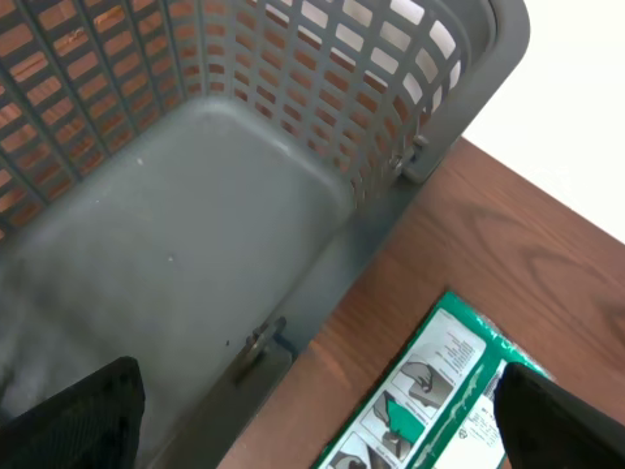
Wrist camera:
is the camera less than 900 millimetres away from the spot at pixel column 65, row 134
Yes
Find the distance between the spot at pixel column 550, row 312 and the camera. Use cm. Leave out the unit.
47.2
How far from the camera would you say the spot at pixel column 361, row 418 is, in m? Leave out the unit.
0.386
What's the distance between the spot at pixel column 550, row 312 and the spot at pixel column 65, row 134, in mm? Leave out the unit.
522
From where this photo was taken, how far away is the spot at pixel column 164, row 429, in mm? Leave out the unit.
358
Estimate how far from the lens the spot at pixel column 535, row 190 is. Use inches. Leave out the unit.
21.3
